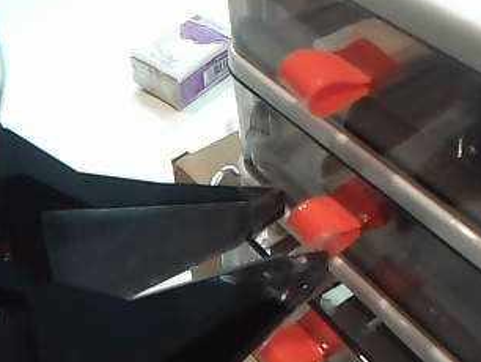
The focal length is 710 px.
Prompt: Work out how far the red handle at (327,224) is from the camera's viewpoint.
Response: 20 cm

